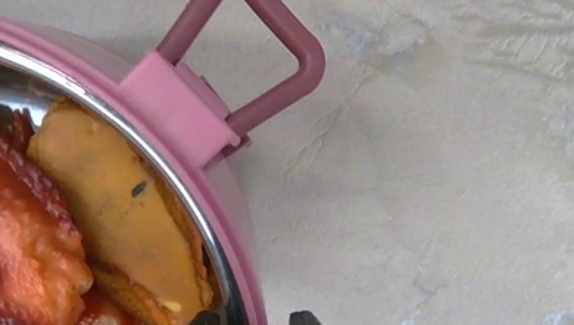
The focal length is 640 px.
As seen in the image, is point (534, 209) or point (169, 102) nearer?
point (169, 102)

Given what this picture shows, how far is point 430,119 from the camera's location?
283 mm

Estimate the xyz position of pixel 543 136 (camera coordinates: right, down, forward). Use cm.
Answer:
(11.3, -1.1, 28.8)

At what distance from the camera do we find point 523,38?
0.934 feet

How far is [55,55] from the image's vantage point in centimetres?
11.6

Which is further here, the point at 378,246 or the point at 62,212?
the point at 378,246

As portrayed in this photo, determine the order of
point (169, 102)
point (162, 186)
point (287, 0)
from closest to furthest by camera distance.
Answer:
point (169, 102)
point (162, 186)
point (287, 0)

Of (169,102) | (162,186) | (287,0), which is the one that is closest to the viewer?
(169,102)

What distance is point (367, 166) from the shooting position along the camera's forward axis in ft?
0.926

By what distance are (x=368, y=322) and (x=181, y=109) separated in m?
0.195

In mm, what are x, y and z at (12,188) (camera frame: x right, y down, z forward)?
(-63, 6, 143)

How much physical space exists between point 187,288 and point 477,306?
0.185 m

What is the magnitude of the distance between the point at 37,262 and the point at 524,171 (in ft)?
0.722

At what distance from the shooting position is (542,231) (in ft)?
0.955

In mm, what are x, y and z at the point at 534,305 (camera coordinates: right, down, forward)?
(114, 66, 293)

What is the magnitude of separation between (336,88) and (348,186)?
42mm

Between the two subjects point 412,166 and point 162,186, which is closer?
point 162,186

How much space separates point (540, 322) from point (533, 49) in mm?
124

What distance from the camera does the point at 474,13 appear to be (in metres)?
0.282

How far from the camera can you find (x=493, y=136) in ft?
0.939

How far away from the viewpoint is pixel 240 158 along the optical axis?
277mm

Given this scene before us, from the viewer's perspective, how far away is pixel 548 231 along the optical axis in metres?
0.291

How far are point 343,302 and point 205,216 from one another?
0.575 feet
